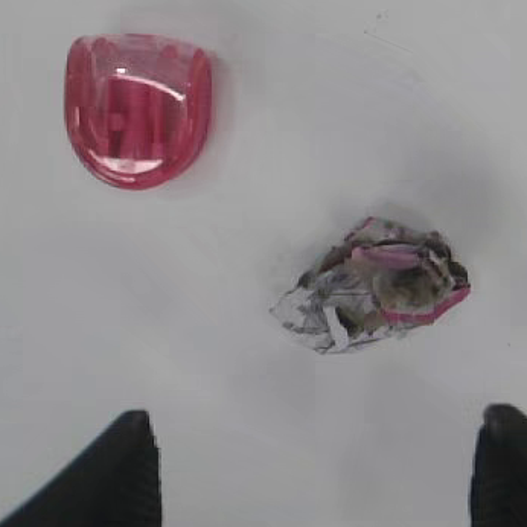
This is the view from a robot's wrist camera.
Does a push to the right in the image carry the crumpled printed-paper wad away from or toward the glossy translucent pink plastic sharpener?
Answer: away from
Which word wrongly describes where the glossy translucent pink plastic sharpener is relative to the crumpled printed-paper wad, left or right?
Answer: right
